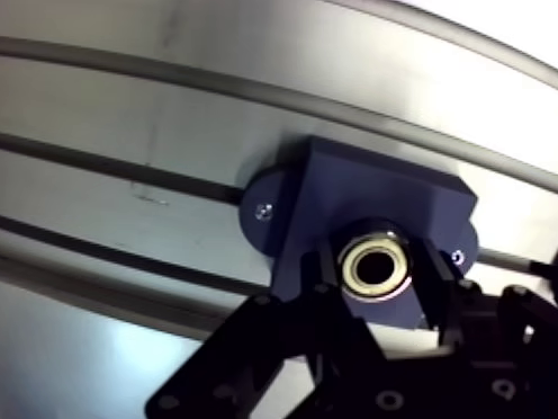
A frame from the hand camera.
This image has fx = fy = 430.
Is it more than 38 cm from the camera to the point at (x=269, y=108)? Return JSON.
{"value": false}
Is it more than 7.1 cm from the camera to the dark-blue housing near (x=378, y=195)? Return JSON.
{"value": true}
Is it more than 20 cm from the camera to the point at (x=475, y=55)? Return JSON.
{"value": false}
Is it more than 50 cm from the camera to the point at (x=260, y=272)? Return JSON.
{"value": false}
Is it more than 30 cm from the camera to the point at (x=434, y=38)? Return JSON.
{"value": false}
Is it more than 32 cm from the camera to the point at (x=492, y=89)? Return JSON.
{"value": false}
